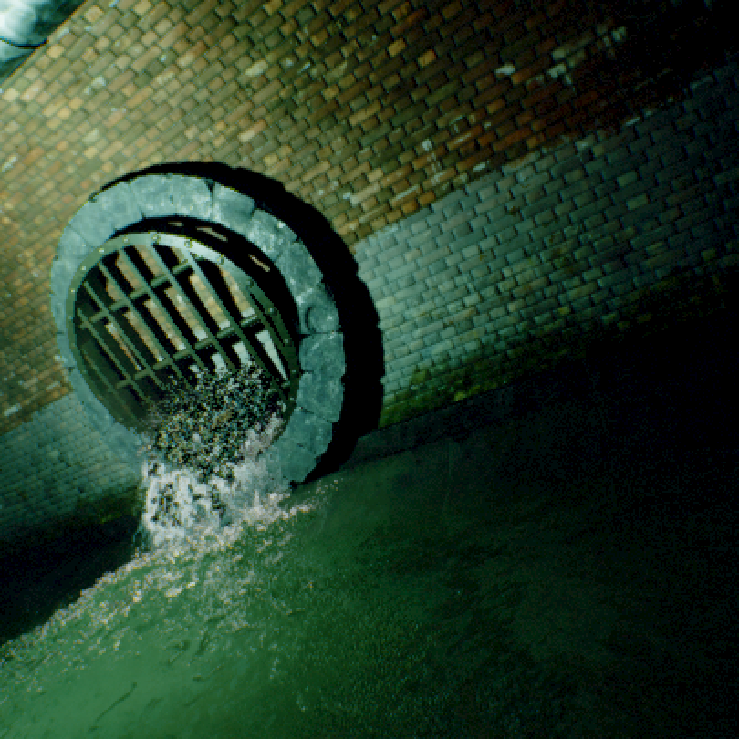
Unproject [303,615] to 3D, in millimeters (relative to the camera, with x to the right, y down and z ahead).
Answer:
(-474, 1750, 4210)

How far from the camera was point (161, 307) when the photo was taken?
5.49 metres

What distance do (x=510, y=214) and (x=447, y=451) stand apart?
2.02 m

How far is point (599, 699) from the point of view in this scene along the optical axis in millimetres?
2397

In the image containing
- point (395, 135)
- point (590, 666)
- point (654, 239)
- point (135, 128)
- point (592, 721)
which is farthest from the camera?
point (135, 128)

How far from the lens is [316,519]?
535 cm

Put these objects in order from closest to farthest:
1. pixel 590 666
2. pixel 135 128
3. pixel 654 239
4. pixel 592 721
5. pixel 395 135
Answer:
pixel 592 721, pixel 590 666, pixel 654 239, pixel 395 135, pixel 135 128

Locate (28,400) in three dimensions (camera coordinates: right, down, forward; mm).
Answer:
(-4318, 383, 7286)

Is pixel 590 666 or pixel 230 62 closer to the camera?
pixel 590 666

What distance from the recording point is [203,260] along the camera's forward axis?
5.20 meters

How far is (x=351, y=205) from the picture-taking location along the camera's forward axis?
5.05 m

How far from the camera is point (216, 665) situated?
4075 mm

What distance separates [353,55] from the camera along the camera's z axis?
4.48m

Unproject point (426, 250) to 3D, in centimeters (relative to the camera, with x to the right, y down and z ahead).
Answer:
(48, -102, 495)

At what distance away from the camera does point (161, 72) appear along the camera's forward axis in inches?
183

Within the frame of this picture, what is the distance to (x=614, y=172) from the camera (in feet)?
14.1

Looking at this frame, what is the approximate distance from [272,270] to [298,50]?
180cm

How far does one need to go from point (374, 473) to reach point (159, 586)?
2.48m

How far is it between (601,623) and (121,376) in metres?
5.58

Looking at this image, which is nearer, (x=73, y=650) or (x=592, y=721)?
(x=592, y=721)

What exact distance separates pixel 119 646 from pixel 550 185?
5.32m

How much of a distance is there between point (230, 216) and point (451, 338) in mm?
2237

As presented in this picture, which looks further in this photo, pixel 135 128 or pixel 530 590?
pixel 135 128
